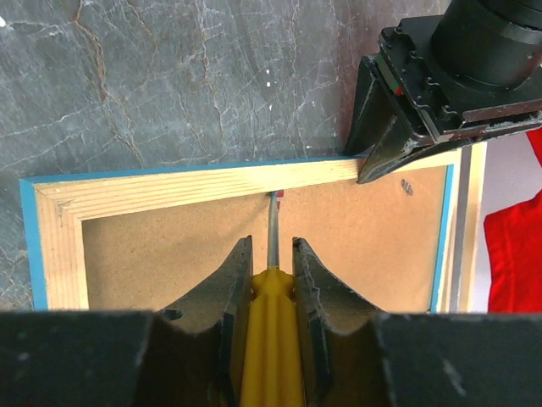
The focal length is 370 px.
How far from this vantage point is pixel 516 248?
0.374 meters

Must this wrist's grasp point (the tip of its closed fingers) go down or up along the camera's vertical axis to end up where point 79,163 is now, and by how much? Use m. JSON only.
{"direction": "up", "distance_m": 0.034}

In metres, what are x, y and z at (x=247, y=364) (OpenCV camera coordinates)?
(-0.006, 0.038, 0.087)

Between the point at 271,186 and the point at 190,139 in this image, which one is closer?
the point at 190,139

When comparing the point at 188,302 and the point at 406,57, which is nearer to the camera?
the point at 188,302

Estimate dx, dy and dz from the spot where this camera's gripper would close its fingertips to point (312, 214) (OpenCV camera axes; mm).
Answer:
(29, -10, 110)

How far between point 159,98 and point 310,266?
11.5 cm

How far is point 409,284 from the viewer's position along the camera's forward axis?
0.406 metres

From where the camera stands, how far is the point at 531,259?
364 millimetres

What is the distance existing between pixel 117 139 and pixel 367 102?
15.7 cm

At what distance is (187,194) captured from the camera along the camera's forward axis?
182mm

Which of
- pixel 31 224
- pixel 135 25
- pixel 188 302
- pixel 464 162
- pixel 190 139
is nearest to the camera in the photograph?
pixel 188 302

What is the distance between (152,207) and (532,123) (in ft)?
0.741

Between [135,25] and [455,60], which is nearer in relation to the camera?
[135,25]

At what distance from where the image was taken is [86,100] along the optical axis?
0.498ft

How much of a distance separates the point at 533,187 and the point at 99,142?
16.39 inches

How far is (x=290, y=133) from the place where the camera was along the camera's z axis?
243mm

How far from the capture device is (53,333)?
3.3 cm

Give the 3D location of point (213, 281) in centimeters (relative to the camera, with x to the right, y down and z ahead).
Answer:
(-1.5, 2.1, 9.6)

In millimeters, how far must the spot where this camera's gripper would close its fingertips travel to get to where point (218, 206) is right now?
62

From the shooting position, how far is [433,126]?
0.191 metres

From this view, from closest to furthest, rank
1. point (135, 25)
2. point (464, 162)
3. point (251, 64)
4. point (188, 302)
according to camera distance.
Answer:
point (188, 302) < point (135, 25) < point (251, 64) < point (464, 162)

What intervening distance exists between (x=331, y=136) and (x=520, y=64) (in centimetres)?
12.6

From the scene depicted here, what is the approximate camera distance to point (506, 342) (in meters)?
0.031

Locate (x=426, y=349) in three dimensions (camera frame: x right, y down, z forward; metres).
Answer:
(0.013, 0.013, 0.031)

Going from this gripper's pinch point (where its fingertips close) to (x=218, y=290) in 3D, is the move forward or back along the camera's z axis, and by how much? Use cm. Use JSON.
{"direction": "back", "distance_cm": 5.9}

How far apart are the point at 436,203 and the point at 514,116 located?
22.1 cm
